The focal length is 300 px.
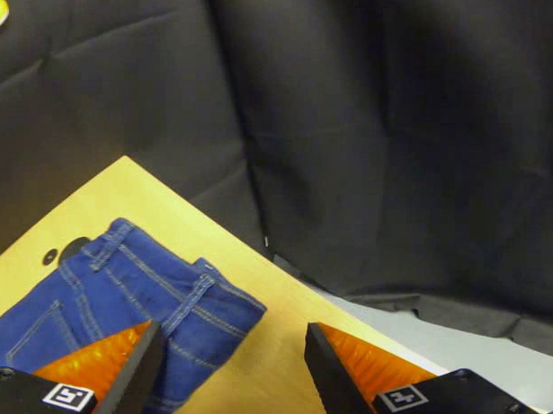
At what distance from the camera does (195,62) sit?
366 mm

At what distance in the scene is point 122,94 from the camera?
31.1cm

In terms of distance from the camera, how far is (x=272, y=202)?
60.2cm

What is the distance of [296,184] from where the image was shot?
543mm

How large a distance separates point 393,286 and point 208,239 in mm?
535

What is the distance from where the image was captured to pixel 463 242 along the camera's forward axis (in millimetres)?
447

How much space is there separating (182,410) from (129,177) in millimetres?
309

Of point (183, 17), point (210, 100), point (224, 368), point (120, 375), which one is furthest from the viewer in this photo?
point (210, 100)

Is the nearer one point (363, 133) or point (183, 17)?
point (183, 17)

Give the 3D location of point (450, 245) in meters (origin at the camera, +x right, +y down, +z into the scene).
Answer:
(0.332, 0.079, 0.467)

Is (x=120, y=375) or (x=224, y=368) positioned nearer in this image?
(x=120, y=375)

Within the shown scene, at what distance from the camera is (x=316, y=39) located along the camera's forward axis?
0.360 m

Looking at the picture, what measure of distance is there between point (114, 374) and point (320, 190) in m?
0.489

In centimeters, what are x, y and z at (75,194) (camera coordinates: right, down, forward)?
(-28.1, -2.1, 33.3)

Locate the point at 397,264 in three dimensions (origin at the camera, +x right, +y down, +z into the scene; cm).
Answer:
(26.4, 13.6, 56.8)

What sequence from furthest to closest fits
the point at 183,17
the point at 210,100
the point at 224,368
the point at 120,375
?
1. the point at 210,100
2. the point at 183,17
3. the point at 224,368
4. the point at 120,375

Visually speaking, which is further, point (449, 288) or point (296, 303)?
point (449, 288)

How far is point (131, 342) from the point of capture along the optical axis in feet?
0.347

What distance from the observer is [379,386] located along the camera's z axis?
0.253 ft

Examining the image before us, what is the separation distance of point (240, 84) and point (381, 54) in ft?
0.792

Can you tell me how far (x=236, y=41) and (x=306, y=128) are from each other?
0.201 m

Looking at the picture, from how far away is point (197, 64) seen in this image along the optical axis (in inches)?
14.59

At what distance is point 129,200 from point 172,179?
0.587 ft
